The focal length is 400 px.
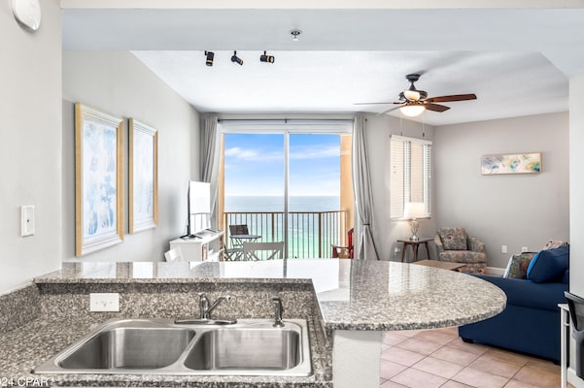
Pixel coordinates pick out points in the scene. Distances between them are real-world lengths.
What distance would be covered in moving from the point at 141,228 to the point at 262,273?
2.33m

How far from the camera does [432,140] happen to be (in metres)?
7.62

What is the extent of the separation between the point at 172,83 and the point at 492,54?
11.1 ft

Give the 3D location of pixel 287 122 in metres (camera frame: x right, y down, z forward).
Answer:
(-0.08, -1.16, 6.48)

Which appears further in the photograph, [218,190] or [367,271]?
[218,190]

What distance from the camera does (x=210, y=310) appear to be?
1.58 m

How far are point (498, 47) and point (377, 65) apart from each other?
5.88 feet

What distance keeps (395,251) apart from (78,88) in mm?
5513

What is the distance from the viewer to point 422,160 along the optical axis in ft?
24.3

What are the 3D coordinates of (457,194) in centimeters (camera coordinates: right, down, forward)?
(305, 1, 739)

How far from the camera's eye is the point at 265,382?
1.12 m

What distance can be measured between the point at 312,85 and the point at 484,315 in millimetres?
3978

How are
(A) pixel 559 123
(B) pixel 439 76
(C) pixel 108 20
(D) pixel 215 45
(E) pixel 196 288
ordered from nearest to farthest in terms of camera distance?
(E) pixel 196 288 < (C) pixel 108 20 < (D) pixel 215 45 < (B) pixel 439 76 < (A) pixel 559 123

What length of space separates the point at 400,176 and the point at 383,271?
17.9 feet

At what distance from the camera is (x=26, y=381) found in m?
1.11

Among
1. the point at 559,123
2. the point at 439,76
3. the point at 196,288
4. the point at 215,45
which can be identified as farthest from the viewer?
the point at 559,123

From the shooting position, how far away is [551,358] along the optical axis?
325 centimetres

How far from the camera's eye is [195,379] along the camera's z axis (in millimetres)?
1125

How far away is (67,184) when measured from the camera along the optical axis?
8.26ft

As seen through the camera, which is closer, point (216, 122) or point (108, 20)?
point (108, 20)

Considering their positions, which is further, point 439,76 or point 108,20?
point 439,76

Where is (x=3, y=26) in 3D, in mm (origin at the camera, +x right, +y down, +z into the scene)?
(-1014, -589, 1394)

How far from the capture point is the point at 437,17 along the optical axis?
6.26ft
